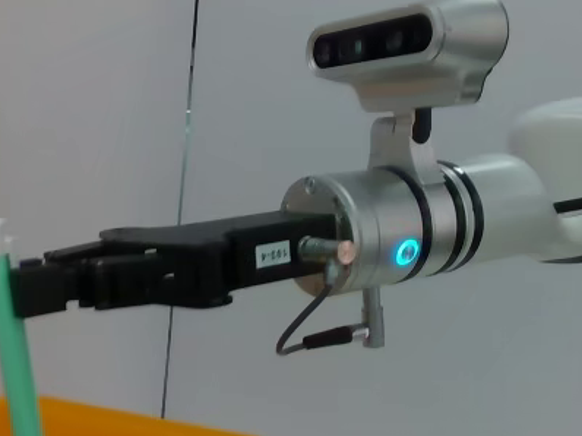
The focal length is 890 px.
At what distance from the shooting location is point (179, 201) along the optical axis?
2.926 feet

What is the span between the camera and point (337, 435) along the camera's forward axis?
84.1 cm

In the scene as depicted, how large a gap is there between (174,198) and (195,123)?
0.078m

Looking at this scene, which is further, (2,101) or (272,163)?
(272,163)

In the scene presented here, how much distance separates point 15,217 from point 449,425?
430mm

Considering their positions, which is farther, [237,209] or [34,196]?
[237,209]

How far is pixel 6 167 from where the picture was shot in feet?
2.064

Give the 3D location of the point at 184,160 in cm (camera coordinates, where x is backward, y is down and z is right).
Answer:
(-89.3, -5.8, -10.6)

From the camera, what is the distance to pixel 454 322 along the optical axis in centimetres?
81.6

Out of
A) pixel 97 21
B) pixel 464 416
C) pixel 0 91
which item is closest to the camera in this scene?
pixel 0 91

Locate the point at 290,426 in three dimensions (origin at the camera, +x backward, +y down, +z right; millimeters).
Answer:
(-854, 202, 0)

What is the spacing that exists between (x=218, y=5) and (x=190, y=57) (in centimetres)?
5.7

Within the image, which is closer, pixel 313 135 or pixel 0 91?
pixel 0 91

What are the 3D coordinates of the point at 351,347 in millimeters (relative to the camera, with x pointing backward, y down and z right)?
(-840, 122, 57)

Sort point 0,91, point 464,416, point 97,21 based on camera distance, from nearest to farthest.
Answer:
point 0,91
point 97,21
point 464,416

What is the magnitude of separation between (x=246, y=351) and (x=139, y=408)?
0.385ft

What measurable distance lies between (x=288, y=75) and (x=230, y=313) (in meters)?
0.239

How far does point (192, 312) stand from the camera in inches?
34.84

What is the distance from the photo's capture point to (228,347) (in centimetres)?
87.4

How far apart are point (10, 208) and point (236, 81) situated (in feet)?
1.029

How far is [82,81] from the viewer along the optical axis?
0.713 m

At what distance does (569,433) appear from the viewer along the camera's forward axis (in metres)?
0.788

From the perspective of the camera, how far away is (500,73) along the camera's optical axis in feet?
2.667
